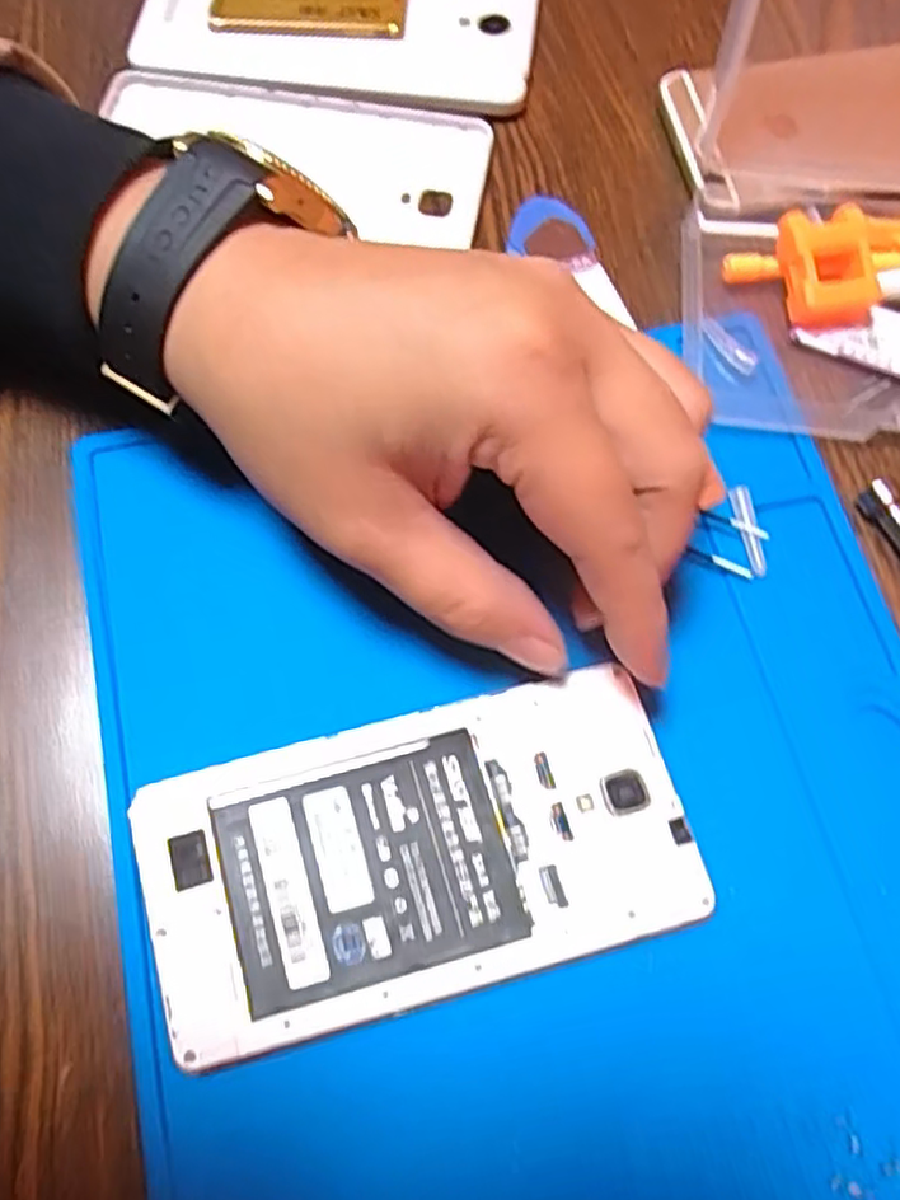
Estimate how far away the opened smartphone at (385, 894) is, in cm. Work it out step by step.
Edges: (148, 934), (670, 775)
Real span across the view ~ 14.3 cm
Span in the image = sqrt((670 - 148)**2 + (934 - 775)**2) = 546 px
Focal length ~ 850 px
Depth = focal length * real span / span in the image = 850 * 14.3 / 546 = 22.3 cm
